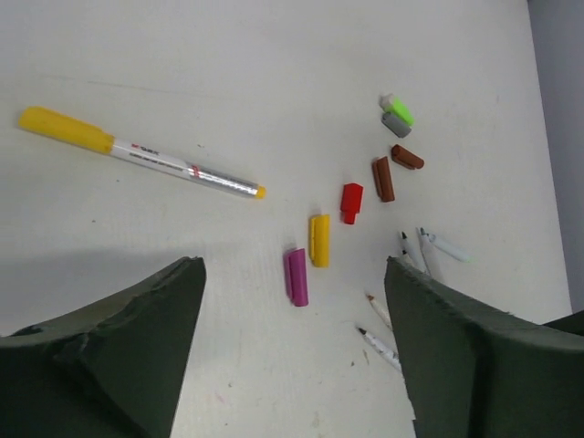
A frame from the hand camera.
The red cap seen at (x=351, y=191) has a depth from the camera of 299 millimetres.
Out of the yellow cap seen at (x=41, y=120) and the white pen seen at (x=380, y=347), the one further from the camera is the white pen.
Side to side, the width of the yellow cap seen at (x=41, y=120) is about 13 millimetres.
